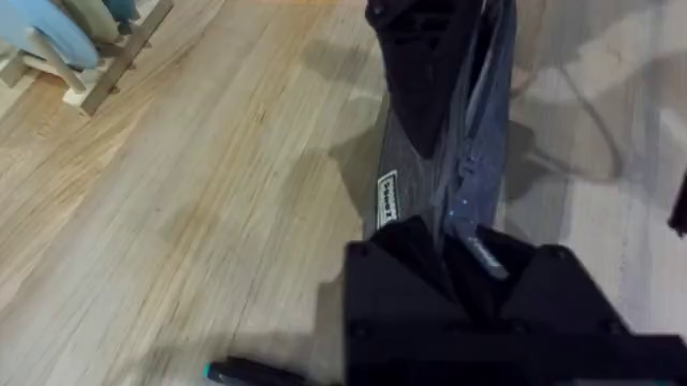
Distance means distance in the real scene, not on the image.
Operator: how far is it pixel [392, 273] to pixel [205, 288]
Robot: About 153 mm
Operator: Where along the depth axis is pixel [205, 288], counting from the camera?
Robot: About 250 mm
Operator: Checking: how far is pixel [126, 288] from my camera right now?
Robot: About 246 mm
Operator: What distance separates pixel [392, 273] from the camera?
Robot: About 143 mm
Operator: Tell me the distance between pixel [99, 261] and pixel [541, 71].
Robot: About 375 mm
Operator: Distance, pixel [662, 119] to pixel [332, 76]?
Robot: About 282 mm
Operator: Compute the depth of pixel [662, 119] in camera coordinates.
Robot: About 331 mm
